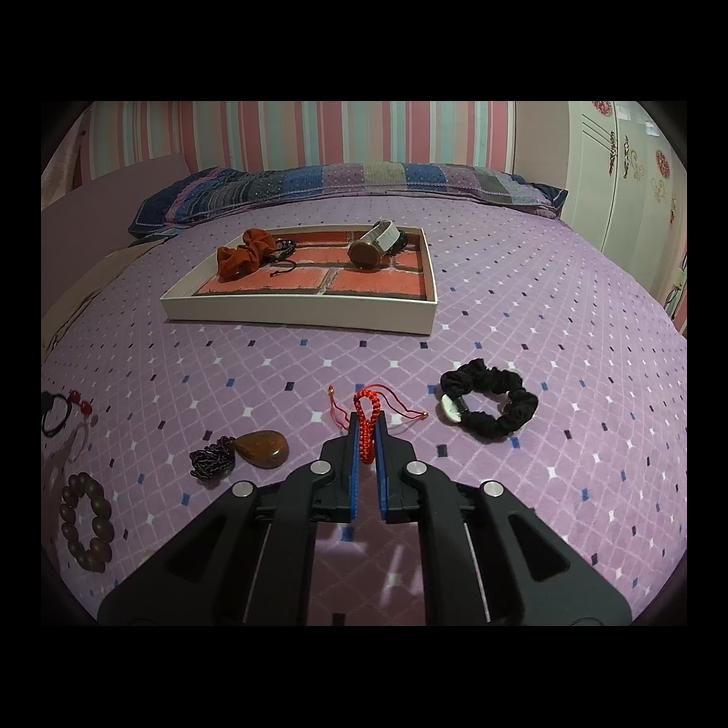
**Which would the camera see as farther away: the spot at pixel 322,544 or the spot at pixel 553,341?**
Of the spot at pixel 322,544 and the spot at pixel 553,341, the more distant from the viewpoint is the spot at pixel 553,341.

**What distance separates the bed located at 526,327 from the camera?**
The bed located at 526,327 appears at a camera distance of 22.7 centimetres.

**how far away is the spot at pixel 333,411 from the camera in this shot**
The camera depth at the spot at pixel 333,411 is 16.5 centimetres.

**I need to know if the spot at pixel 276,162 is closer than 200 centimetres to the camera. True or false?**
True

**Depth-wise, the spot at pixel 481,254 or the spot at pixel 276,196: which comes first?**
The spot at pixel 481,254 and the spot at pixel 276,196 differ in depth, and the closer of them is the spot at pixel 481,254.

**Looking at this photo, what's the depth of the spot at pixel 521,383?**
By my estimate, the spot at pixel 521,383 is 15.3 centimetres from the camera.

